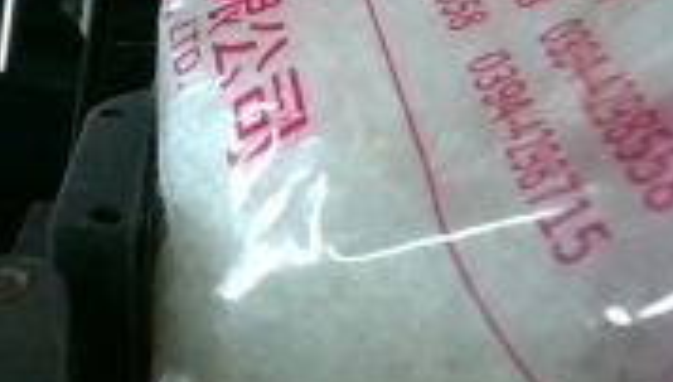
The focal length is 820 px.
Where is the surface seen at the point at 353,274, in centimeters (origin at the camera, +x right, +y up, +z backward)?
(0.1, -0.7, -7.4)

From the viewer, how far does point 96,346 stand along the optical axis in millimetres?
81

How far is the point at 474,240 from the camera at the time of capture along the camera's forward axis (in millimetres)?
71

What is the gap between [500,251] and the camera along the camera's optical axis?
70 mm

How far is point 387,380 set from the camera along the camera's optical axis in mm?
71

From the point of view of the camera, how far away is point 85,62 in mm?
1209

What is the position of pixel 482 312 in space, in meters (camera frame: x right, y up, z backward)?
(0.011, -0.010, -0.069)

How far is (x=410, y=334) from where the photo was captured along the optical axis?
0.071m

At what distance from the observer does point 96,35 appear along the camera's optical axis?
1.198 m

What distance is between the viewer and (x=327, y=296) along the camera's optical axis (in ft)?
0.244

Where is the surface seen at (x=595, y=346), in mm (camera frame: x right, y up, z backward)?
(19, -12, -65)

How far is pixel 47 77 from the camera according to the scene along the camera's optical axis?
1.622 meters
